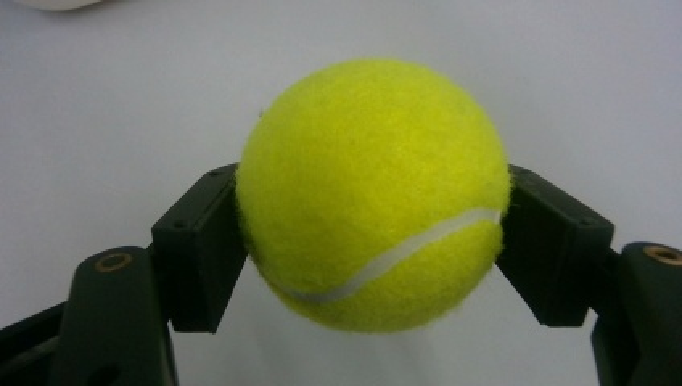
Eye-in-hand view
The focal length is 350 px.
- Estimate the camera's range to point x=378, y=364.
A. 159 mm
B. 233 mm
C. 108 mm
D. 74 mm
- A
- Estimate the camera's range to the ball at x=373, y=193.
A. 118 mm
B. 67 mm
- B
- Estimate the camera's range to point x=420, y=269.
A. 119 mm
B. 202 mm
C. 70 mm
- C
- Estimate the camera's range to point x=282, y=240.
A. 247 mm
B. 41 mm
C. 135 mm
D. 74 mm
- D
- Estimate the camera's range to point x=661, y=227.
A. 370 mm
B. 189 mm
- B
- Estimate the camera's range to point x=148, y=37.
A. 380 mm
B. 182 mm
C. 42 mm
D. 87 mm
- B
